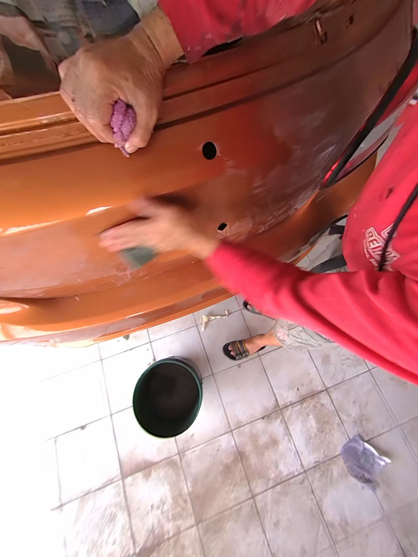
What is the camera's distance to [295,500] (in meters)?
0.97

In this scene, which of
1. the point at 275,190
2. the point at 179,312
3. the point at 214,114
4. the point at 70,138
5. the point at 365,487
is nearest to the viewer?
the point at 70,138

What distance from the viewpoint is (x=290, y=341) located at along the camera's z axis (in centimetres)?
74.0

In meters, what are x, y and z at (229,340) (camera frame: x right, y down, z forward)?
(0.129, 0.386, 1.199)

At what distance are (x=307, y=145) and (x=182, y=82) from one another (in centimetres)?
27.2

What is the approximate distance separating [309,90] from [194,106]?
0.22 metres

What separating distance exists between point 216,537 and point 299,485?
18.49 inches

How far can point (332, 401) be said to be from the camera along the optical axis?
111.3cm

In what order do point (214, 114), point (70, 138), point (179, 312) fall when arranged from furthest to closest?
1. point (179, 312)
2. point (214, 114)
3. point (70, 138)

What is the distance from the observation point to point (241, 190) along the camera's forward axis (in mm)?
418

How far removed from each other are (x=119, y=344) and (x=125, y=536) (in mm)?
884

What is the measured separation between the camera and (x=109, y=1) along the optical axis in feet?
1.00

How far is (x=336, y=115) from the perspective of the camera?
405 mm

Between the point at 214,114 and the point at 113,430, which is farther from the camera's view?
the point at 113,430

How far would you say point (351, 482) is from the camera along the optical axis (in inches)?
38.32

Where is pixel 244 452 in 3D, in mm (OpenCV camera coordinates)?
(189, 932, 1037)

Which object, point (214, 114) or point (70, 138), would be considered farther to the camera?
point (214, 114)

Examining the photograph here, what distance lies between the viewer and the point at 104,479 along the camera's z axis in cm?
97.5

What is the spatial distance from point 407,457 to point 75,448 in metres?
1.79

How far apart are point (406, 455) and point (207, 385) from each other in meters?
1.15

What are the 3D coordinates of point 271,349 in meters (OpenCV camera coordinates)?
(0.382, 0.435, 1.180)

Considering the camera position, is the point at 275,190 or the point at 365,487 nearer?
the point at 275,190

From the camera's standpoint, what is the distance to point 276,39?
0.32 m
